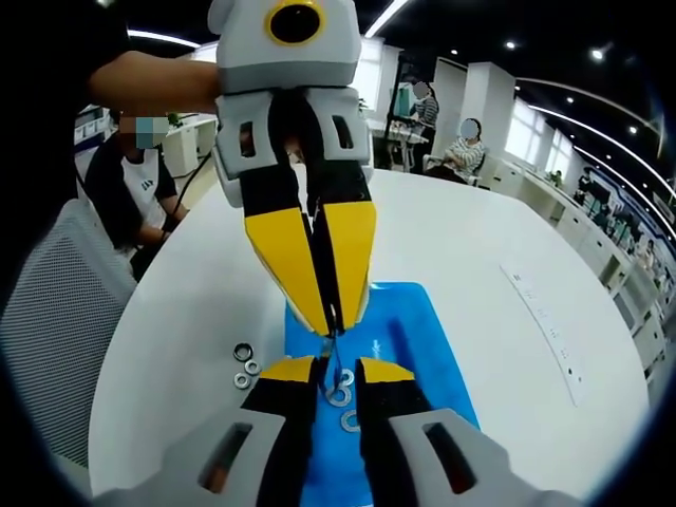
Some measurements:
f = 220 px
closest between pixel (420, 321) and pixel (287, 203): Pixel (287, 203)
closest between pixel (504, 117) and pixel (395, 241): Pixel (395, 241)
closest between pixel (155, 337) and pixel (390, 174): Pixel (155, 337)
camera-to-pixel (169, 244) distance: 0.278 m
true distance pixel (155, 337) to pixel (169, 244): 0.173 m
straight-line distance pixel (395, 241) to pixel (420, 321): 0.183 m
